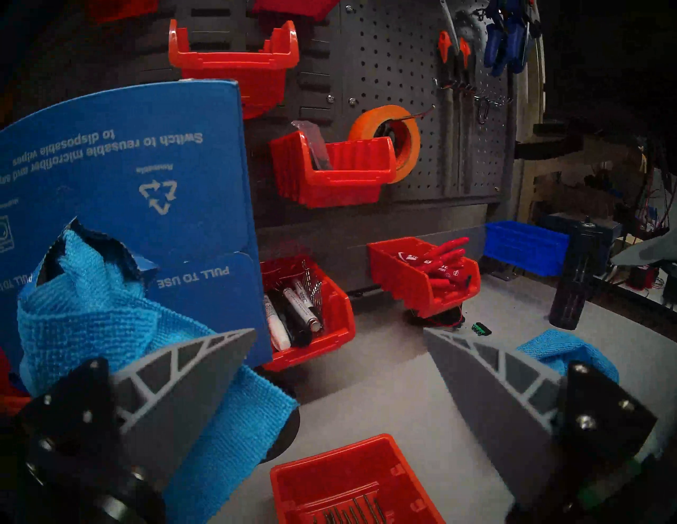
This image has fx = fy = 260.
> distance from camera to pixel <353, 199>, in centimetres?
Measured from the camera, pixel <353, 199> is 28.0 centimetres away.
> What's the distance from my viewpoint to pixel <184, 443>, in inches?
From the viewpoint of this photo, pixel <184, 443> is 2.6 inches away.
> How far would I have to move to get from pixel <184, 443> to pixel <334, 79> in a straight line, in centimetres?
Pixel <184, 443> and pixel <334, 79> sit about 44.9 centimetres from each other.
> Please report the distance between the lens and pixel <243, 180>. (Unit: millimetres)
The camera sees pixel <243, 180> at a depth of 134 millimetres.
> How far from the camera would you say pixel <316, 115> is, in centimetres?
The z-distance from the camera to pixel <316, 115> is 37.1 centimetres.
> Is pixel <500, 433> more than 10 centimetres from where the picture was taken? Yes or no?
no
